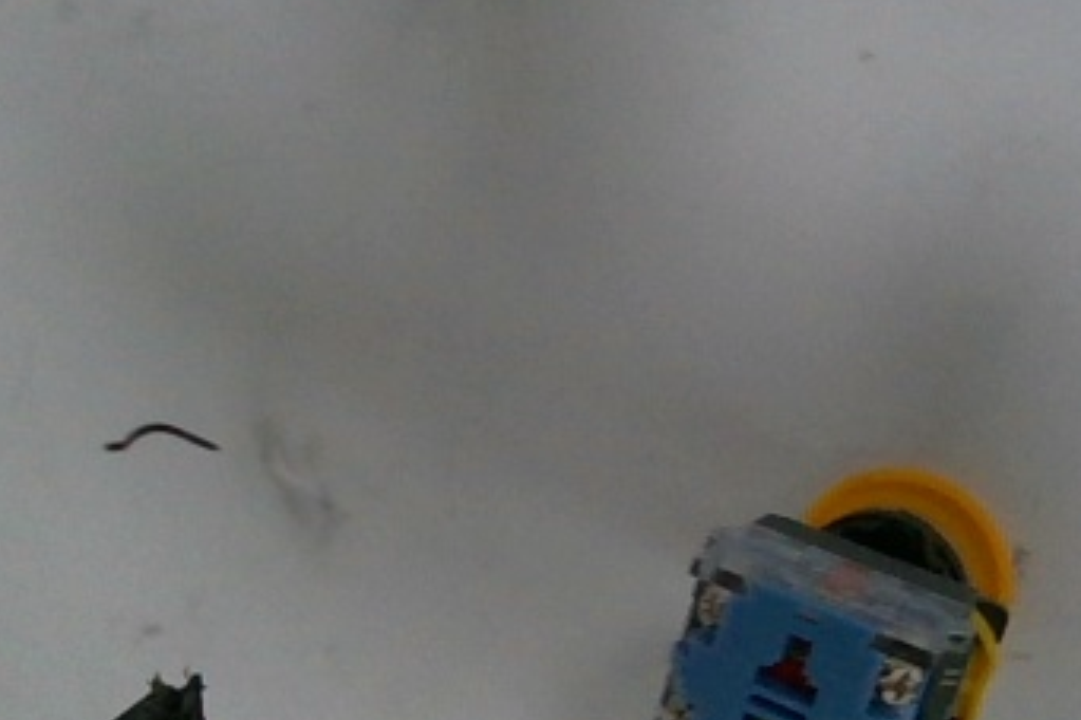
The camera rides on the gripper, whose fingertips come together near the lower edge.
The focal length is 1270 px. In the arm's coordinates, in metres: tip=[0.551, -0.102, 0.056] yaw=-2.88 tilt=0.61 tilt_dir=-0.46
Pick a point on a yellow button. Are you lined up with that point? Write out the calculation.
Yellow button: at (819, 686)
Spot straight below the gripper: (988, 469)
Offset right in the image: about -0.006 m
Offset up in the image: about -0.017 m
Image right, in the arm's axes = (cos(yaw), sin(yaw)) = (cos(-2.88), sin(-2.88)) = (-0.966, -0.259)
Image up, in the arm's axes = (-sin(yaw), cos(yaw)) = (0.259, -0.966)
Move = offset right * image right + offset up * image up = -0.006 * (-0.966, -0.259) + (-0.017) * (0.259, -0.966) = (0.001, 0.018) m
New position = tip + move = (0.551, -0.102) + (0.001, 0.018) = (0.552, -0.084) m
Distance to move = sqrt(0.001^2 + 0.018^2) = 0.018 m
Lined up (within 0.02 m)? 0.018 < 0.02, so yes
